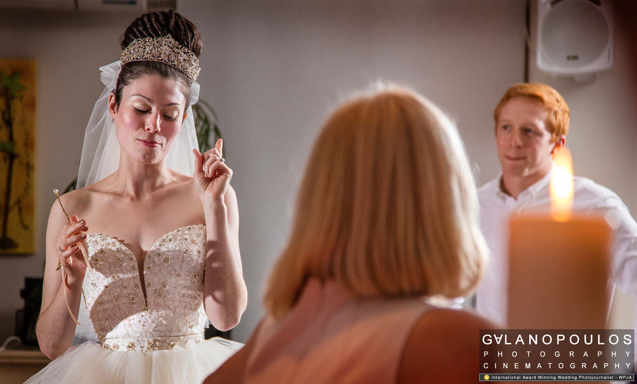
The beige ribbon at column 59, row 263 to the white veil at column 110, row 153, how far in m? 0.30
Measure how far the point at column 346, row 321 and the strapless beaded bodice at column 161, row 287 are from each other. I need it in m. 0.65
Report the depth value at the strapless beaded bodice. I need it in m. 1.45
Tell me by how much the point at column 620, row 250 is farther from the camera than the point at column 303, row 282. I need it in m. 0.60
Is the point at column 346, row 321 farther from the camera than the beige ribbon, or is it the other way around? beige ribbon
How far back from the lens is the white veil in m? 1.61
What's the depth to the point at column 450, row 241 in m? 0.86
